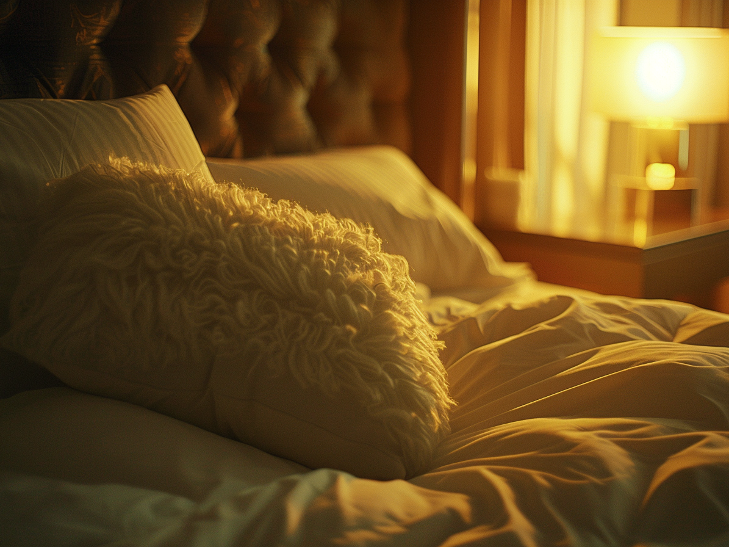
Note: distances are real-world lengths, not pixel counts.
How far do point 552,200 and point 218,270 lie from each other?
2.06 m

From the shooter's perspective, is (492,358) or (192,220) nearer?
(192,220)

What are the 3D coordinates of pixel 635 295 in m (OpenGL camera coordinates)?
(0.66, -0.05, -1.59)

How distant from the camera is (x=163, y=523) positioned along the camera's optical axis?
0.48 meters

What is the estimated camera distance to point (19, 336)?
0.62 m

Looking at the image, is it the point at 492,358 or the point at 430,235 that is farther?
the point at 430,235

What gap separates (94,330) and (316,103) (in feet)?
3.62

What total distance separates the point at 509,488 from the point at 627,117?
157 centimetres

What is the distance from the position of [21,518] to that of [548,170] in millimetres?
2275

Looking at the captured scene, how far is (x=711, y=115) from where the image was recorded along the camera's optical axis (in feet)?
5.92

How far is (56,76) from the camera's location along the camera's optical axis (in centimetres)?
105

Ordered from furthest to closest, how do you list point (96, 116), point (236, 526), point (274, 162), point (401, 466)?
point (274, 162)
point (96, 116)
point (401, 466)
point (236, 526)

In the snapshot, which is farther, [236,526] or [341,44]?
[341,44]

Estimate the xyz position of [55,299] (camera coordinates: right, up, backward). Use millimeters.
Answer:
(-284, -24, -610)

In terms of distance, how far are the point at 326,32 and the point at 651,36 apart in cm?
89

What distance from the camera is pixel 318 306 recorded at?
0.61 meters

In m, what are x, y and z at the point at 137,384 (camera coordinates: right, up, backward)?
(-0.21, -0.10, -0.61)

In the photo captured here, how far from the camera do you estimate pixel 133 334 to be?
1.98 feet

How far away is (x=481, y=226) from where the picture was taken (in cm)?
194

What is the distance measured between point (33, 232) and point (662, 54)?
1639 millimetres

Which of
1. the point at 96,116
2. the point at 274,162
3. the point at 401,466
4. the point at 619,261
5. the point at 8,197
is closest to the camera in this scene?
the point at 401,466

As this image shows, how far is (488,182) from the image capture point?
6.37 ft

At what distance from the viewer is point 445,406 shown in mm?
659
